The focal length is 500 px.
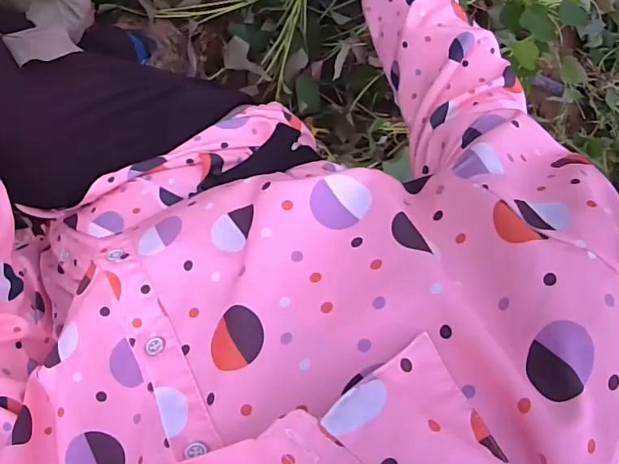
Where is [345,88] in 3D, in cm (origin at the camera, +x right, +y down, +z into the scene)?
(5.5, -19.2, 67.3)

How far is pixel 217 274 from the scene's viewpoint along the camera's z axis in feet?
0.86

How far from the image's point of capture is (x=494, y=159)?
263 millimetres

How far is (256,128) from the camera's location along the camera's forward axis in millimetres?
418

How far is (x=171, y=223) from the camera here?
294 mm

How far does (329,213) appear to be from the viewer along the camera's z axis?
25.8 centimetres

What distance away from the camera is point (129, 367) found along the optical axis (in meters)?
0.25

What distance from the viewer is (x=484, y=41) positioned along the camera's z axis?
0.42 meters

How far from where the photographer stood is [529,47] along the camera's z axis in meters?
0.67

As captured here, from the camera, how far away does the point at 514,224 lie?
0.22 metres

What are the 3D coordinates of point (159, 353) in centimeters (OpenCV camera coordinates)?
(-7.5, 6.5, 25.0)
